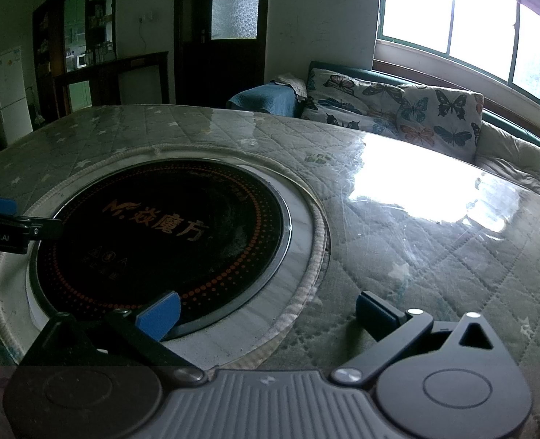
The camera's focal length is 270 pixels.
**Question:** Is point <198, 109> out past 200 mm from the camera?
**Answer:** Yes.

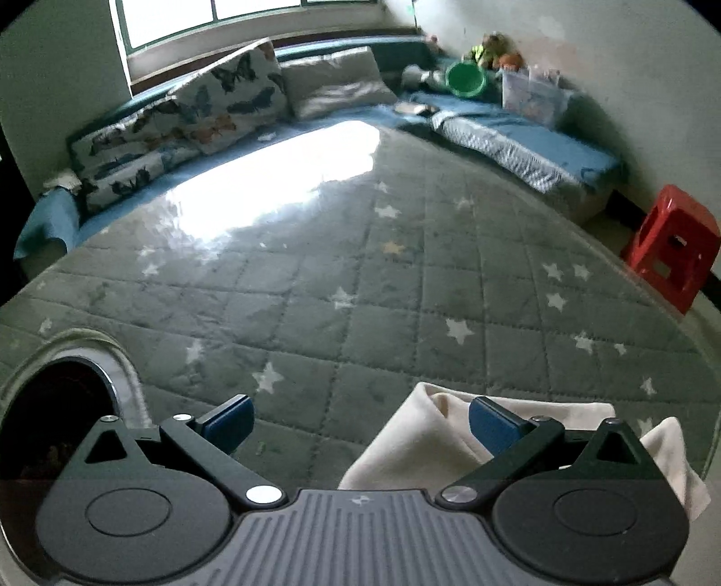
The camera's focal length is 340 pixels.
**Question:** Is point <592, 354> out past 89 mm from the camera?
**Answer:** Yes.

